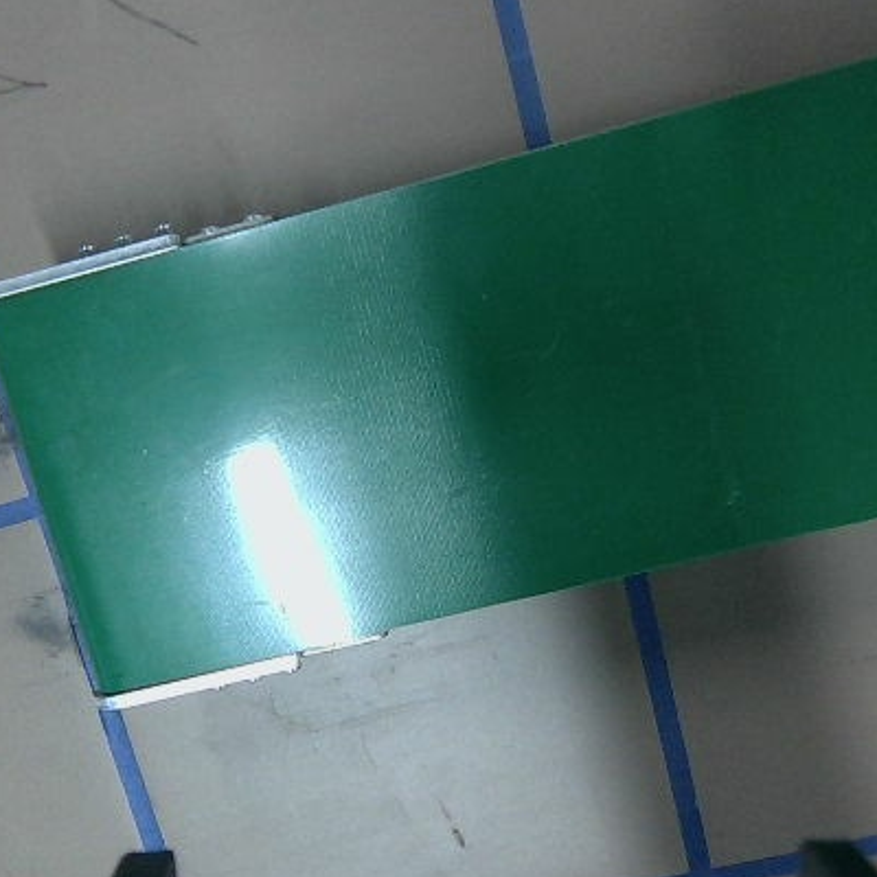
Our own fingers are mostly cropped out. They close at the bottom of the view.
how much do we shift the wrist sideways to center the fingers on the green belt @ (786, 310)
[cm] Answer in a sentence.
The lateral move that lines the hand up with the green belt @ (786, 310) is 11.9 centimeters right.

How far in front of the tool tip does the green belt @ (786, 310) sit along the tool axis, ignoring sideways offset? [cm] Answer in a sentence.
Moving straight along its axis, the tool tip reaches the level of the green belt @ (786, 310) after 19.7 centimeters.

